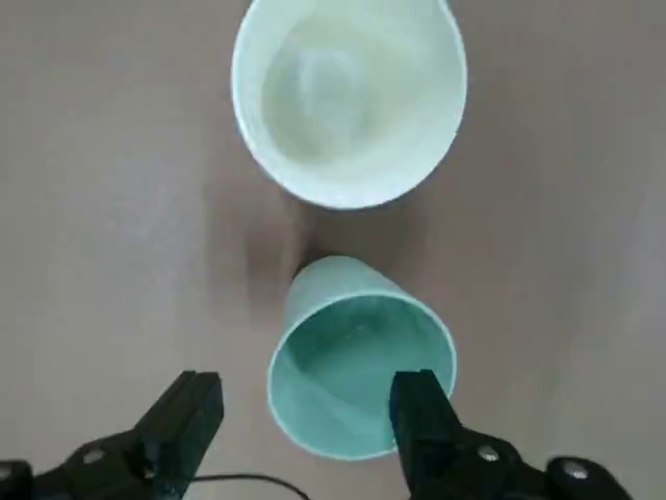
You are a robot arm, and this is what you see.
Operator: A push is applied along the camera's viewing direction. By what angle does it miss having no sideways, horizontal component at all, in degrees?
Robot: 17 deg.
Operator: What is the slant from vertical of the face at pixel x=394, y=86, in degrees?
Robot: 8 deg.
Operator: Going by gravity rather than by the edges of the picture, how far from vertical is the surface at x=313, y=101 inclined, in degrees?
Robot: 82 deg.
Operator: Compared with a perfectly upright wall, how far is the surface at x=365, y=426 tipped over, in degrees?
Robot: 10 deg.
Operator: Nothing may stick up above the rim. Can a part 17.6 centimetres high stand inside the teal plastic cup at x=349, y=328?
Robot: No.
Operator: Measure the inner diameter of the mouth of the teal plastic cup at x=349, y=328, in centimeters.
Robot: 7.1 centimetres.
